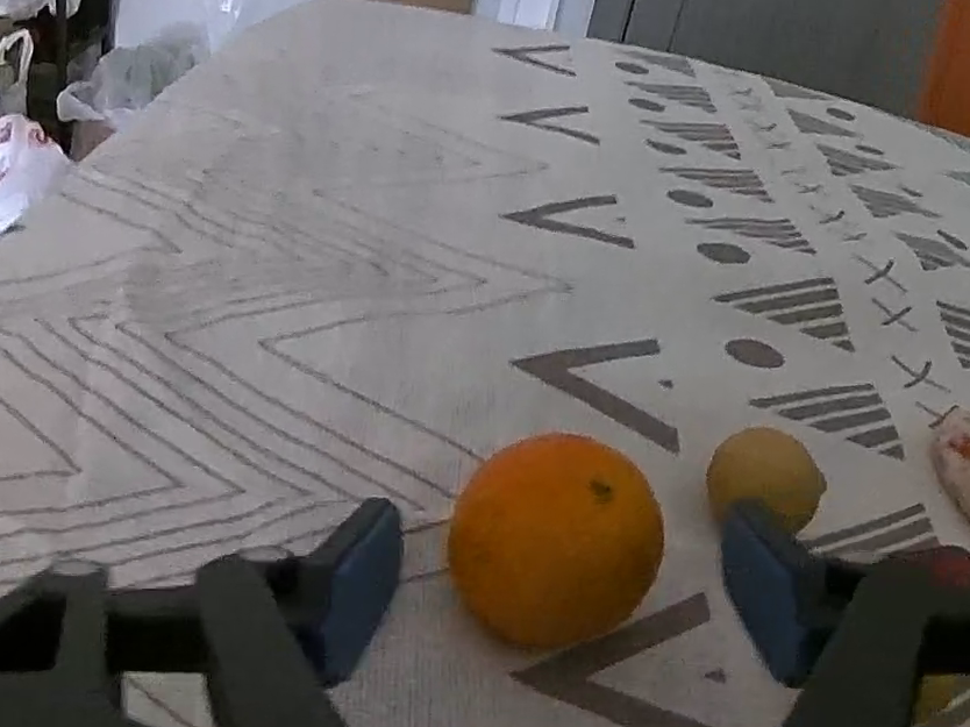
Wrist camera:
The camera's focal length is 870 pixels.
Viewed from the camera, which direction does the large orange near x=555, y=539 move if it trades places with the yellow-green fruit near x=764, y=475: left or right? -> right
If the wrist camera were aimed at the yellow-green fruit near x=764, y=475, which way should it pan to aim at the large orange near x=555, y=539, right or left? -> left
